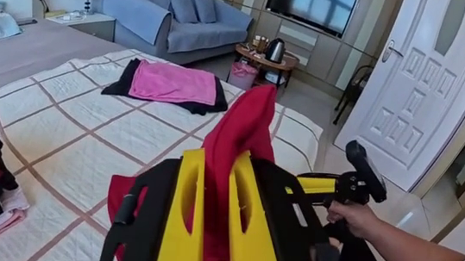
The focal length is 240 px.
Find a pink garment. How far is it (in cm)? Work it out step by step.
Location: (153, 81)
Endpoints: (133, 78), (216, 88)
Apparent span = √((216 − 133)² + (88 − 78)²) = 84 px
Physical span ≈ 30.4 cm
Depth = focal length × physical span / apparent span = 240 × 30.4 / 84 = 86.9 cm
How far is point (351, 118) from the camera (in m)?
1.976
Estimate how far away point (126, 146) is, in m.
0.574
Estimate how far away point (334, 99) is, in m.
3.284
